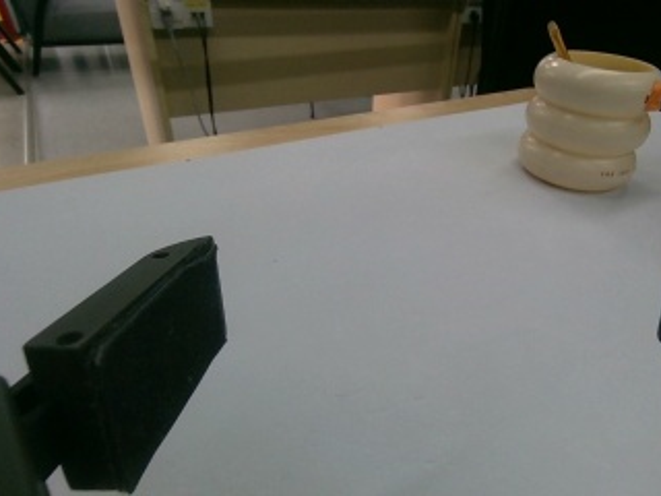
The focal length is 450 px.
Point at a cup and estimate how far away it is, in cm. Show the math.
Location: (600, 89)
Edge pixels: (528, 106), (647, 134)
Span in the image = √((647 − 528)² + (134 − 106)²) = 122 px
Real span ≈ 9.7 cm
Depth = focal length × real span ÷ span in the image = 450 × 9.7 ÷ 122 = 35.8 cm
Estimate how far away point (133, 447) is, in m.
0.065
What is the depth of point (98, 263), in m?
0.264
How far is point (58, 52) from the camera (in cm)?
338.8
